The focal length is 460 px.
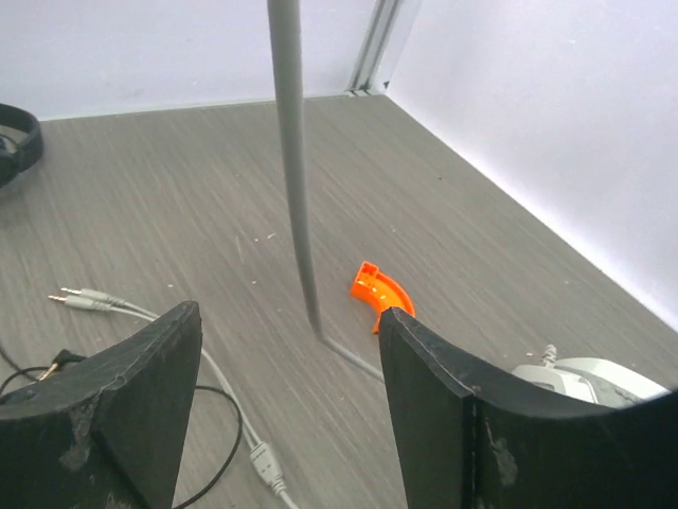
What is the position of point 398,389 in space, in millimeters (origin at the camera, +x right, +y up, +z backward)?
(15, -35, -120)

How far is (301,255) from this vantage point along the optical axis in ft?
1.449

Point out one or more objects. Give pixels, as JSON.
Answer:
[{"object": "thin grey-white cord", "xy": [293, 159]}]

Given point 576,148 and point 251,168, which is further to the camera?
point 576,148

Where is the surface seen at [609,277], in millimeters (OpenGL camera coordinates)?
(336, -29, -601)

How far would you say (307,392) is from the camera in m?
0.347

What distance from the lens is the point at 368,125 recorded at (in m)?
0.693

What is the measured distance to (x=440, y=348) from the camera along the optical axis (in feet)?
0.347

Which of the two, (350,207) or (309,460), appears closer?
(309,460)

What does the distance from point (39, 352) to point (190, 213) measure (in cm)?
19.1

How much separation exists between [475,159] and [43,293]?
1.990 ft

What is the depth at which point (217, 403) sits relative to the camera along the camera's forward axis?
12.54 inches

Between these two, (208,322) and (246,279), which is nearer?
(208,322)

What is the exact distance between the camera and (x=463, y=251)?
0.535 m

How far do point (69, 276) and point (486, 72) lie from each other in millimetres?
604

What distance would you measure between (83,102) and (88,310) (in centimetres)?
36.8

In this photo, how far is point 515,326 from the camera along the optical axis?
18.62 inches

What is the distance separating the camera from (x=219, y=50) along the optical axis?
64.4cm
